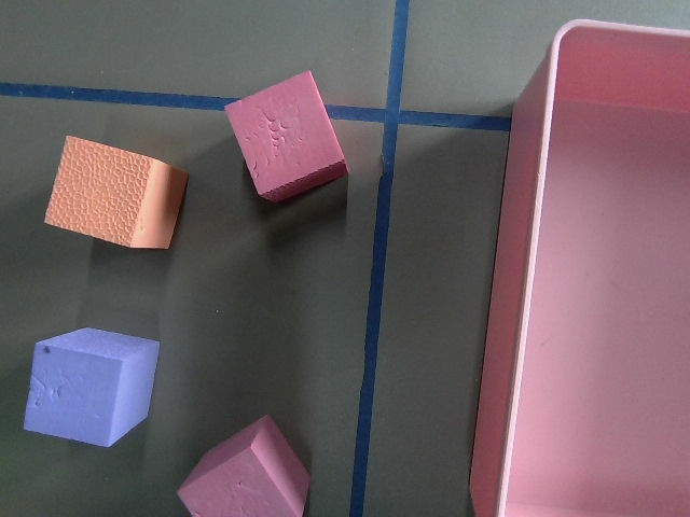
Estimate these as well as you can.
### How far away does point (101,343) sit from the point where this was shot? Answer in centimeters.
Roughly 35.4 centimeters from the viewpoint.

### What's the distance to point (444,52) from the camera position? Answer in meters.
It's 0.368 meters away.

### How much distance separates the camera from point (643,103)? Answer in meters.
Somewhere near 0.355 meters.

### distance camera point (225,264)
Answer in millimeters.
It's about 380 millimeters away.

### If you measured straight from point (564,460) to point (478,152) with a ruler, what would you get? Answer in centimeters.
My estimate is 23.7 centimeters.

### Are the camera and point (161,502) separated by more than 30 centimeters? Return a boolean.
true

